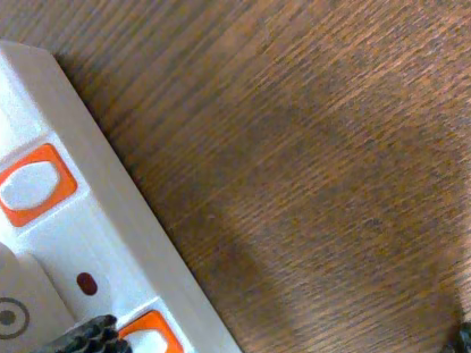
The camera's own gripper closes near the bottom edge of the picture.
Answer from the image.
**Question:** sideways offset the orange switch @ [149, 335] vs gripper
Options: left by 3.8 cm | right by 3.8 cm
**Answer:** left by 3.8 cm

